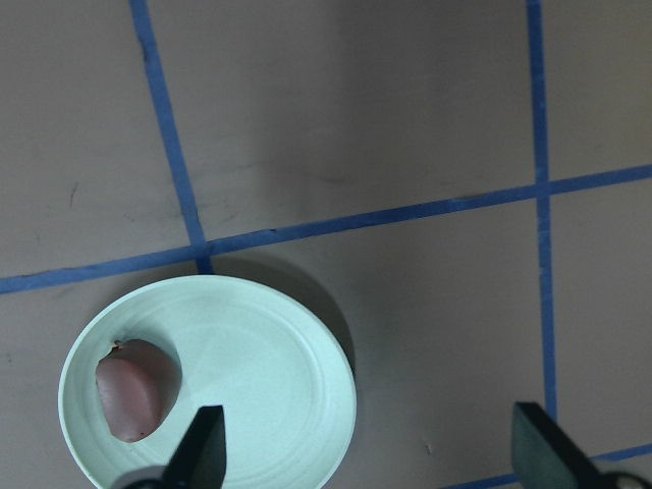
Operator: depth from camera for pixel x=199, y=240
No need to be exact.
Robot: About 319 millimeters.
Operator: Pixel x=347, y=471 vs pixel x=202, y=35: is the first one farther from the camera?
Robot: Yes.
Operator: Need depth of pixel x=193, y=206 from the camera. No need to be exact.
Robot: Approximately 313 millimeters.
Operator: For this image, determine the depth of pixel x=536, y=198. No need to be exact.
Robot: It's 332 millimeters away.
Operator: What distance separates pixel x=363, y=52 from the camera? No need to be exact.
Robot: The depth is 298 millimeters.
